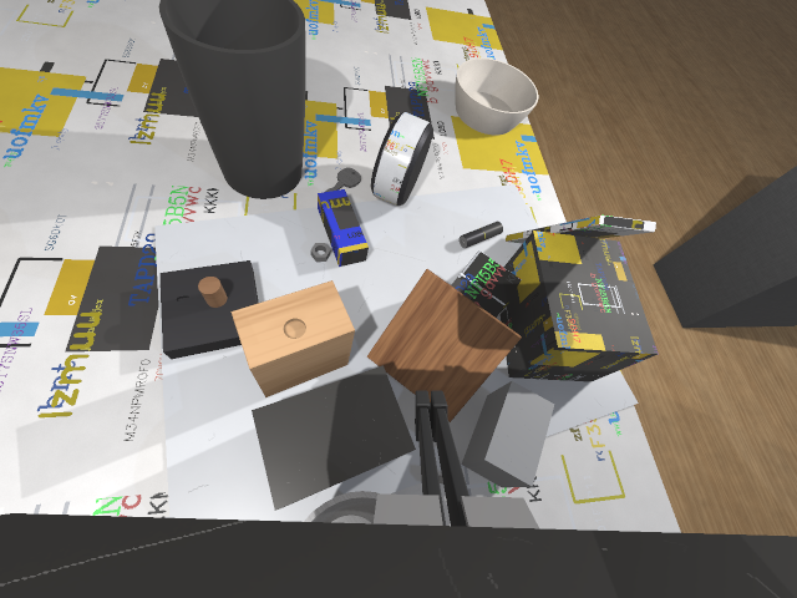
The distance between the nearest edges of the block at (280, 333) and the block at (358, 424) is 0.7 inches.
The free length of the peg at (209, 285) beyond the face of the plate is 0.9 inches.
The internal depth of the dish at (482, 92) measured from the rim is 1.5 inches.
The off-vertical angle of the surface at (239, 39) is 3°.
